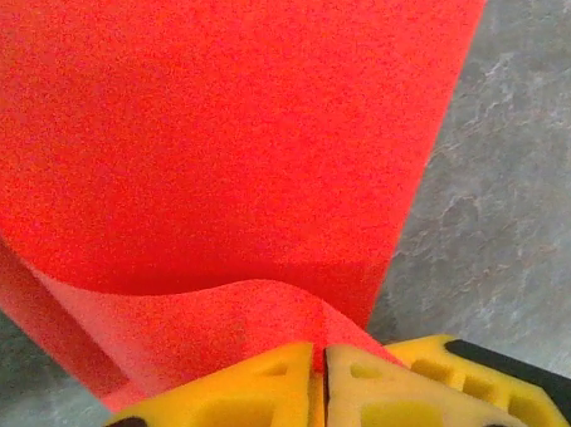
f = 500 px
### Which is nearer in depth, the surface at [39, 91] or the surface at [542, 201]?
the surface at [39, 91]

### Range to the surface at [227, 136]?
3.8 in

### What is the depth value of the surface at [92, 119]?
3.2 in

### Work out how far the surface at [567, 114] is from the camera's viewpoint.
7.6 in

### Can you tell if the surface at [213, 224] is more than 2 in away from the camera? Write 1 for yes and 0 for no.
1

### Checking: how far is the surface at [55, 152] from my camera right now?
3.1 in

